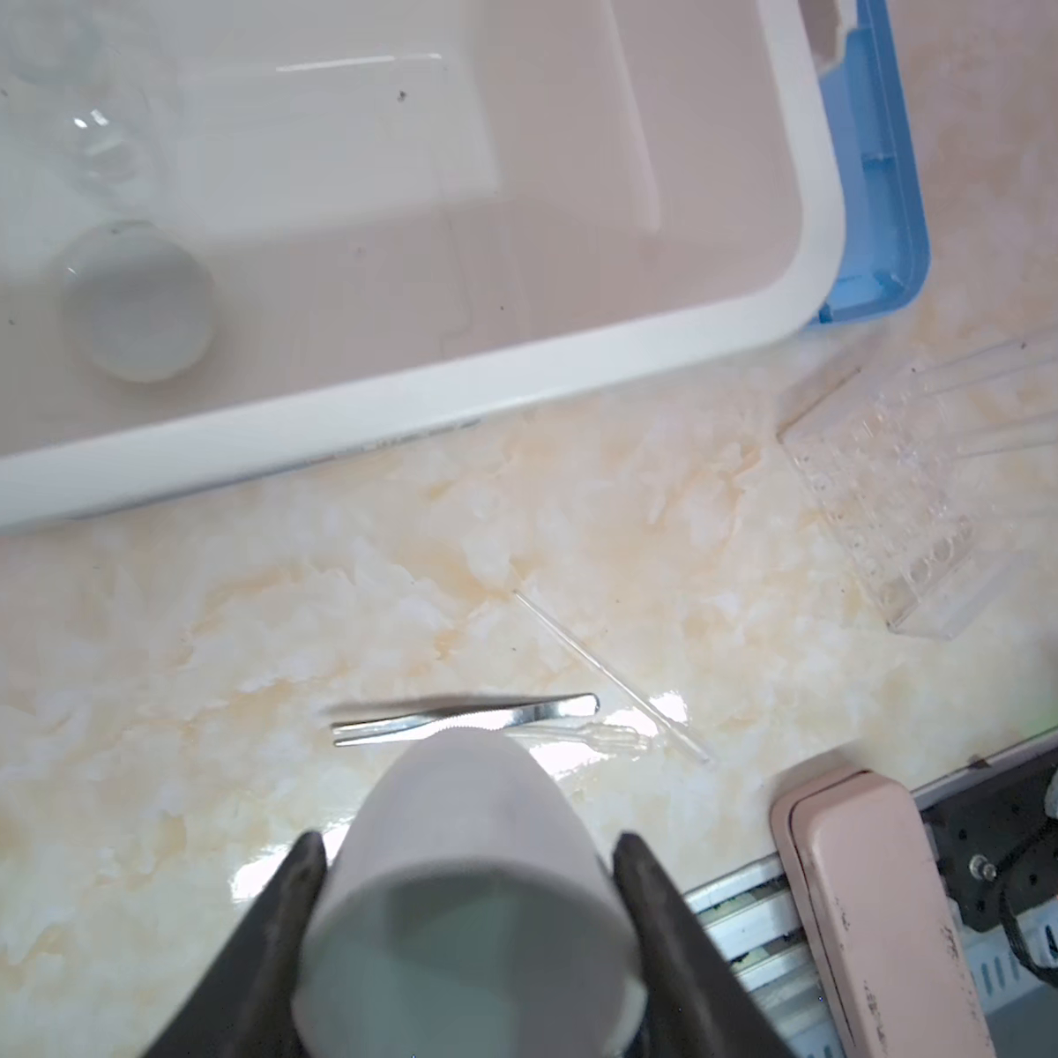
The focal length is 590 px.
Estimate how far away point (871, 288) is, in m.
0.357
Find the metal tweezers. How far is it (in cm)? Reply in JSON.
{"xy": [572, 711], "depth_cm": 31.5}
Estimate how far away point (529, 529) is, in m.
0.315
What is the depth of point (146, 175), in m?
0.284
